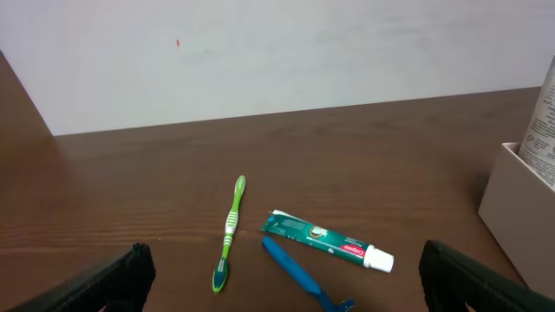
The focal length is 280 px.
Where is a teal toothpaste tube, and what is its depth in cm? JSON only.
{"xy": [284, 224], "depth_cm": 31.6}
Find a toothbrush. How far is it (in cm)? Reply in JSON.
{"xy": [220, 271], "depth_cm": 27.5}
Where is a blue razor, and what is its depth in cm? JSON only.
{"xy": [280, 256], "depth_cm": 27.9}
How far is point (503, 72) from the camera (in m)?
0.57
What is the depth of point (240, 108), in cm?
60.7
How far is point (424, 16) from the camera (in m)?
0.51
